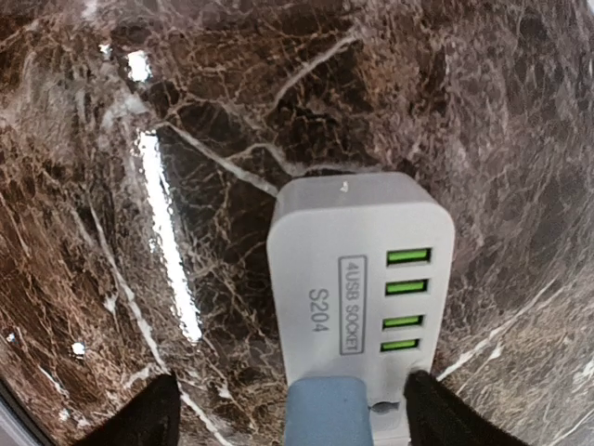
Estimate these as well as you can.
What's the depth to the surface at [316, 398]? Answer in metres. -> 0.09 metres.
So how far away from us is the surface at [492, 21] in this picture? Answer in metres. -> 0.08 metres.
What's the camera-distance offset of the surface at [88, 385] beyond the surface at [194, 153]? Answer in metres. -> 0.06 metres.
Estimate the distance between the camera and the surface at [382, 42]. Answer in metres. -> 0.08 metres.
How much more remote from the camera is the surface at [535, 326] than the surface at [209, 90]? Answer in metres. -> 0.03 metres.
